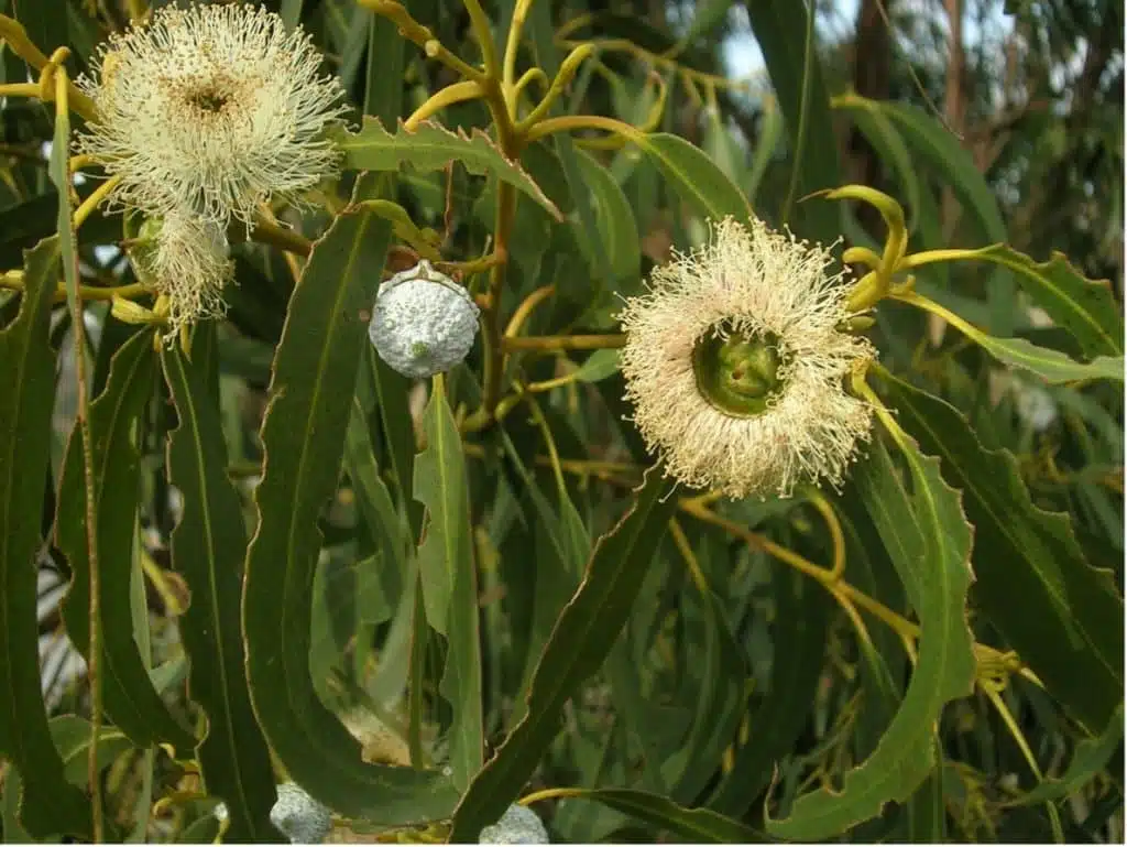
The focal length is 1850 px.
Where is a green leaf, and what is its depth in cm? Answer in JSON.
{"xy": [296, 532], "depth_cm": 33.1}
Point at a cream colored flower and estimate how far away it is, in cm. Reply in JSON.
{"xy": [745, 365], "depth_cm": 36.3}
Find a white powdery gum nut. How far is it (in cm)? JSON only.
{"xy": [423, 322], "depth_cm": 33.6}
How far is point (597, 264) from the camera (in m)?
0.405
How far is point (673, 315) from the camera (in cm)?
35.5
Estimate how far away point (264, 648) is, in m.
0.326
